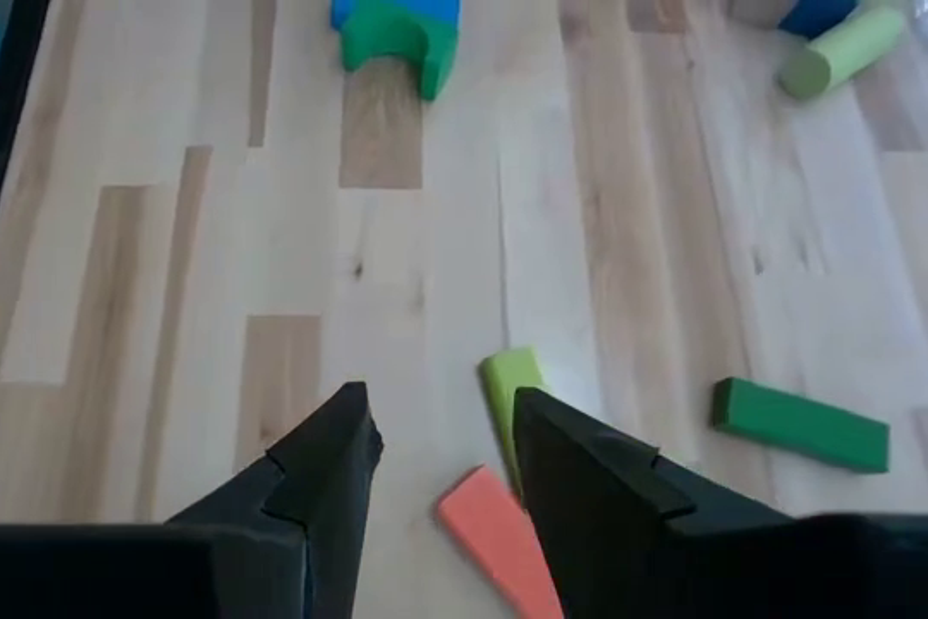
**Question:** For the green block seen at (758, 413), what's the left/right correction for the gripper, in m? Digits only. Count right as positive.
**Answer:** 0.160

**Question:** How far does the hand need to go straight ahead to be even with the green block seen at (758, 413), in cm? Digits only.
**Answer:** 13.0

